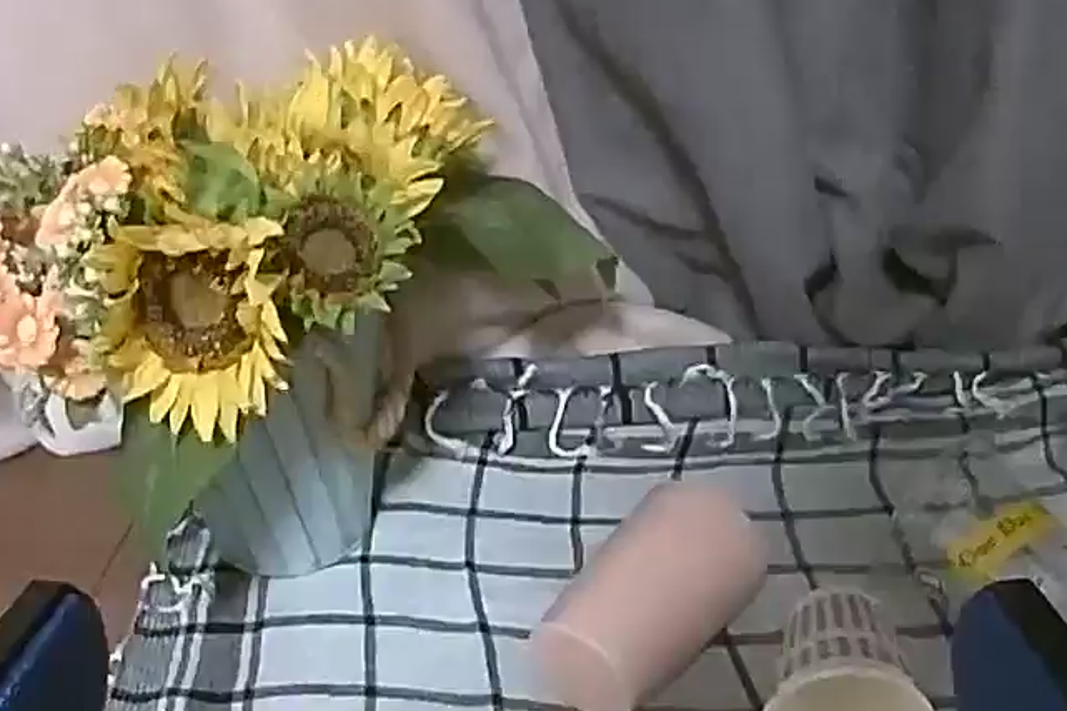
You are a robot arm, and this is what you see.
<question>How far apart are the sunflower pot @ (287,503) and the pink cup @ (656,593) in real space, point to point? A rough figure will do.</question>
<answer>roughly 0.21 metres</answer>
